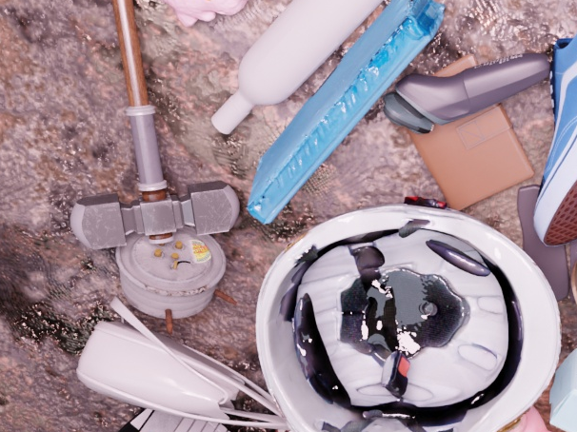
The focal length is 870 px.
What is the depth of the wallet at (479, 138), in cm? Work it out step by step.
Edges: (436, 72), (501, 192)
Physical span ≈ 12.2 cm
Apparent span = sqrt((501 - 436)^2 + (192 - 72)^2) = 136 px
Distance from the camera = focal length * physical span / apparent span = 870 * 12.2 / 136 = 78.0 cm
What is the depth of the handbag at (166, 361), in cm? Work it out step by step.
Edges: (102, 321), (279, 429)
Physical span ≈ 21.5 cm
Apparent span = sqrt((279 - 102)^2 + (429 - 321)^2) = 207 px
Distance from the camera = focal length * physical span / apparent span = 870 * 21.5 / 207 = 90.4 cm
